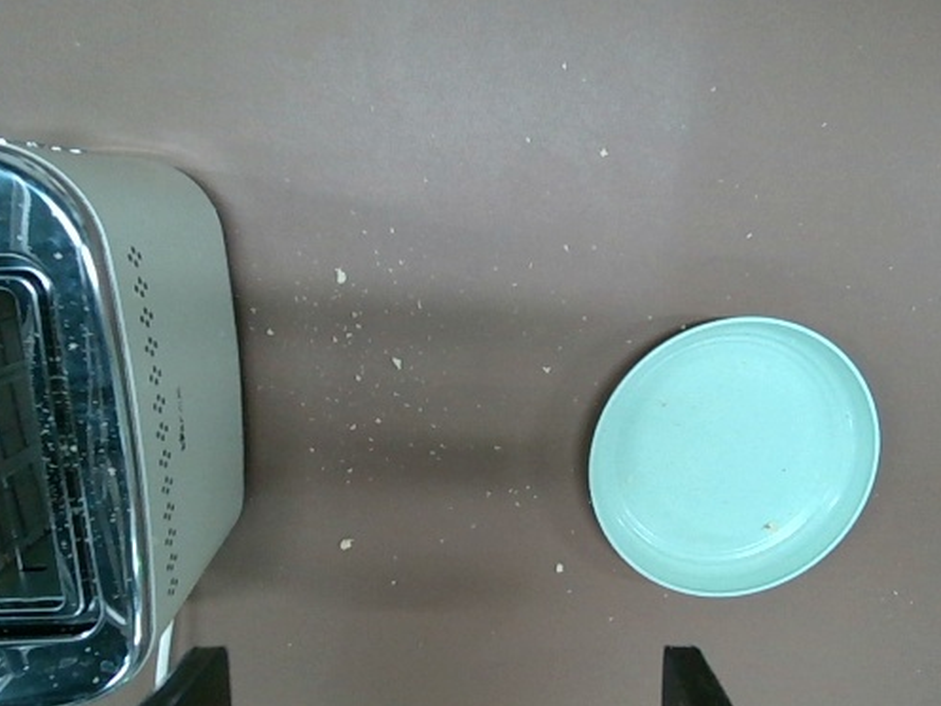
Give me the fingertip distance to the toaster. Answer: Around 212 millimetres.
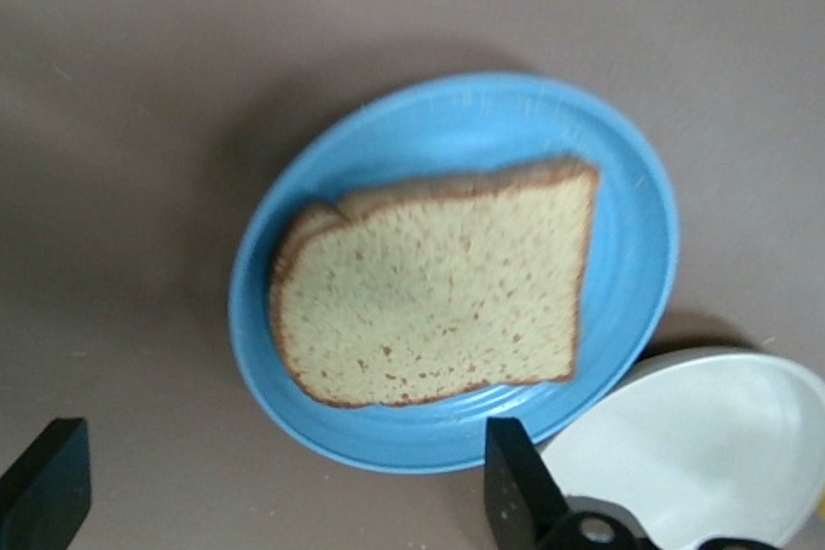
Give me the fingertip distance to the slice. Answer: Around 113 millimetres.
